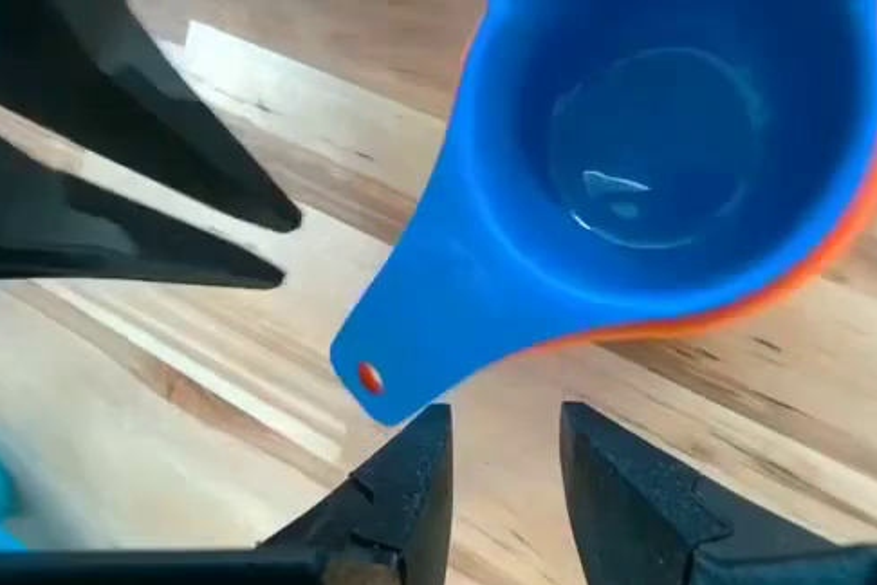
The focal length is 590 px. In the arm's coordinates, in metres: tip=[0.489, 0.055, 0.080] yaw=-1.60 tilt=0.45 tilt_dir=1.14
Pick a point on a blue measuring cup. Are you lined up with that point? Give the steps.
Blue measuring cup: pixel (672, 147)
Going straight down, the gripper lands at: (596, 343)
Error right in the picture: about 0.020 m
Error up in the picture: about 0.056 m
Picture right, in the arm's axes = (cos(yaw), sin(yaw)) = (cos(-1.60), sin(-1.60)) = (-0.029, -1.000)
Picture up, in the arm's axes = (-sin(yaw), cos(yaw)) = (1.000, -0.029)
Move = error right * picture right + error up * picture up = 0.020 * (-0.029, -1.000) + 0.056 * (1.000, -0.029) = (0.055, -0.022) m
New position = tip + move = (0.489, 0.055) + (0.055, -0.022) = (0.544, 0.033) m
Distance to move = sqrt(0.055^2 + (-0.022)^2) = 0.059 m
Lined up (within 0.02 m)? 0.059 >= 0.02, so no
